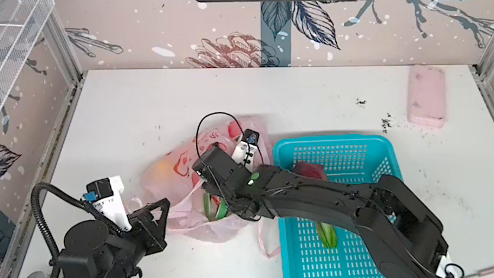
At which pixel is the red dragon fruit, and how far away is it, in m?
(302, 169), 0.932 m
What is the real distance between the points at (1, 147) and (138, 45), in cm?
44.8
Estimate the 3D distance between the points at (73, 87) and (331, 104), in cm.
76.5
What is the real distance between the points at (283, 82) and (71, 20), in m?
0.60
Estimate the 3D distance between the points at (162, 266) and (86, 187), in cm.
28.7
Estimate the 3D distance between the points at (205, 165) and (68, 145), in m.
0.54
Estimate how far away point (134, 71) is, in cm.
126.7
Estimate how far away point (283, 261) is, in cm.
78.9
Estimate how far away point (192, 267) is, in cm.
88.8
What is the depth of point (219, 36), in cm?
121.6
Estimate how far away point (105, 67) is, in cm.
128.5
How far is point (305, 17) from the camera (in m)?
1.18
